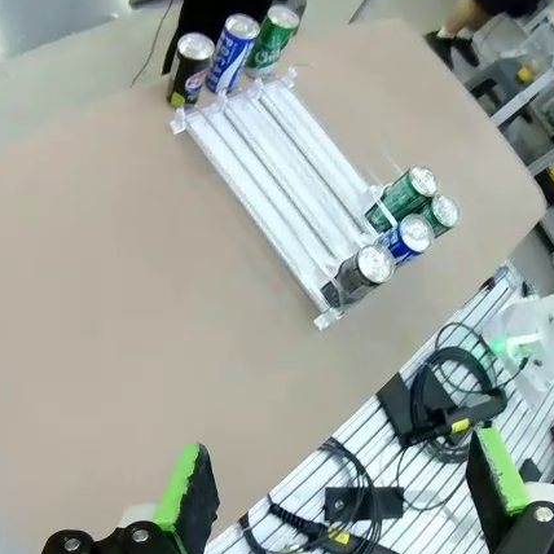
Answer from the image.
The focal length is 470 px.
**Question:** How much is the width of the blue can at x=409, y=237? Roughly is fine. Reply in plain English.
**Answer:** Roughly 6 cm.

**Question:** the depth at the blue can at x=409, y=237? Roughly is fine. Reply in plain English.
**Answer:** The blue can at x=409, y=237 sits about 59 cm away.

